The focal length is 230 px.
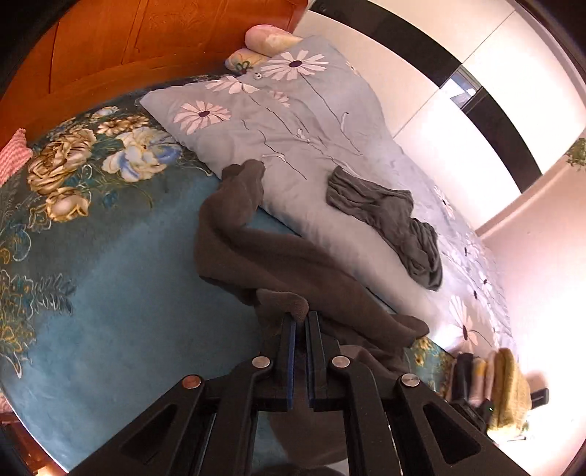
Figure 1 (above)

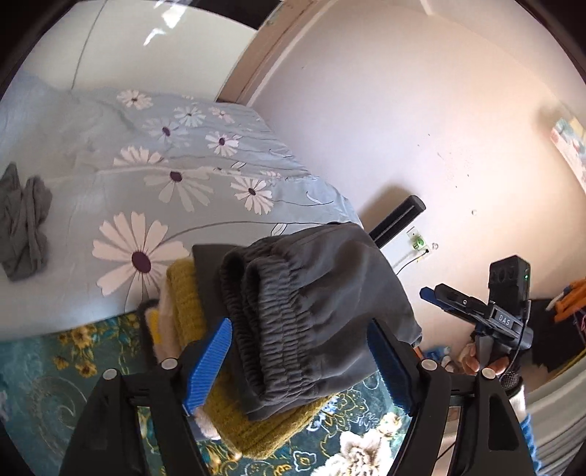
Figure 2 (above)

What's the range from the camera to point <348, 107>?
Approx. 1652 millimetres.
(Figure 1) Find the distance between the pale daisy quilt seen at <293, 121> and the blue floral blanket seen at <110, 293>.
Approx. 644 millimetres.
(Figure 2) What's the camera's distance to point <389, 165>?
Approx. 1615 millimetres.
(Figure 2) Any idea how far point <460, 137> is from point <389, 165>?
Approx. 669 millimetres.
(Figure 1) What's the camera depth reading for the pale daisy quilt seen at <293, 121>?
Approx. 599 millimetres.
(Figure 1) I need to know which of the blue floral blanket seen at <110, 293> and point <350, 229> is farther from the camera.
Point <350, 229>.
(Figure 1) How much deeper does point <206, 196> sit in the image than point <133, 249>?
Approx. 115 millimetres.
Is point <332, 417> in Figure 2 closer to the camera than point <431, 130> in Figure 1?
Yep.
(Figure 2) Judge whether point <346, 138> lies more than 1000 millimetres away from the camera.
Yep.
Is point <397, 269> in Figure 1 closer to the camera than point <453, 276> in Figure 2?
Yep.
